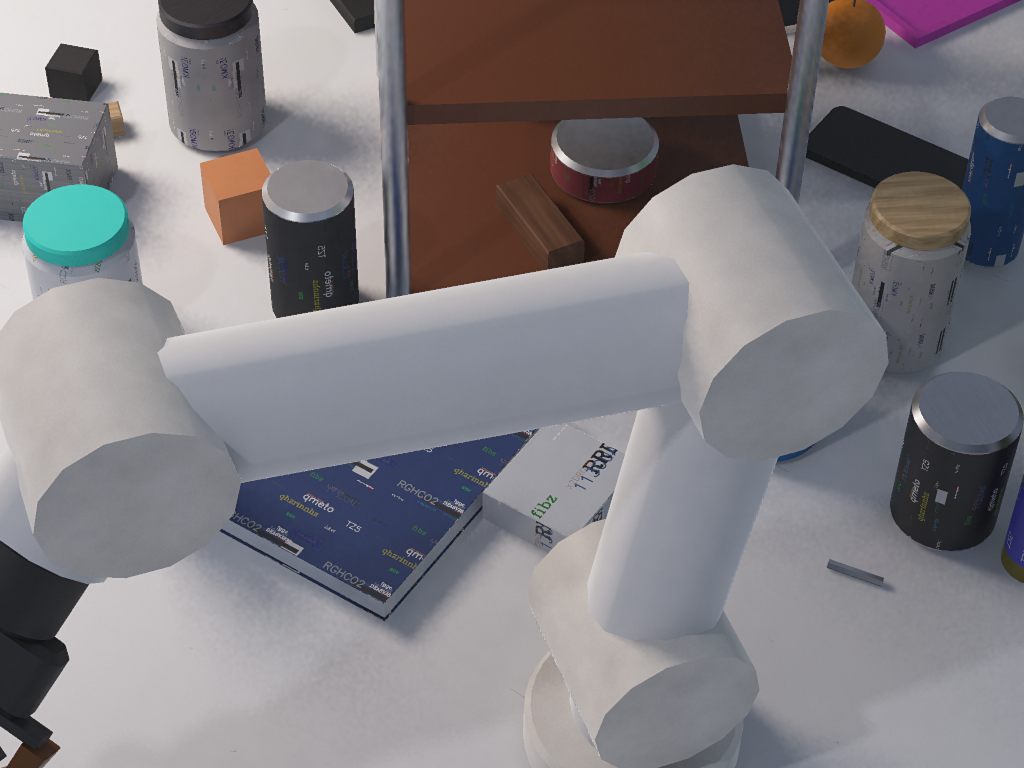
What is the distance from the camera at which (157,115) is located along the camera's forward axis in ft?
5.946

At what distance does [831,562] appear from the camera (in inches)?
58.79

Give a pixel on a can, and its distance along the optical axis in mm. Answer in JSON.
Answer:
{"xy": [955, 460], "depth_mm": 1437}

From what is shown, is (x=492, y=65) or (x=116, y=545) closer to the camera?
(x=116, y=545)

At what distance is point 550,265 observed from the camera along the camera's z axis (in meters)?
1.657

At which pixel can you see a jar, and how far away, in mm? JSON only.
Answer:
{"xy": [913, 263], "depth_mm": 1537}

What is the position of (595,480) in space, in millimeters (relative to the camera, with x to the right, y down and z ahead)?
(58, 67, 1510)

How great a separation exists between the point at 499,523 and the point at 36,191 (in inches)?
18.55

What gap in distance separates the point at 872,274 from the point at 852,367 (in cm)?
46.7

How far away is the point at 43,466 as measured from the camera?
106.7 cm

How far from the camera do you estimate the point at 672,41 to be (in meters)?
1.566

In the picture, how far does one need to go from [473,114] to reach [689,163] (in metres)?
0.288

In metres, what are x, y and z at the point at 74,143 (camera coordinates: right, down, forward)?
(-0.337, -0.185, 1.684)

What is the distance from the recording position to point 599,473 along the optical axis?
151.5cm

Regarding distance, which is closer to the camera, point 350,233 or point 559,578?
point 559,578

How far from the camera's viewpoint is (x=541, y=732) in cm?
136.0

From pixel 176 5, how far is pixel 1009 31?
72.5 cm

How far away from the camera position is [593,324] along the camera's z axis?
1.099m

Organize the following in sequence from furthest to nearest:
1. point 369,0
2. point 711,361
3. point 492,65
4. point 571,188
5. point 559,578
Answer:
point 369,0 > point 571,188 > point 492,65 > point 559,578 > point 711,361
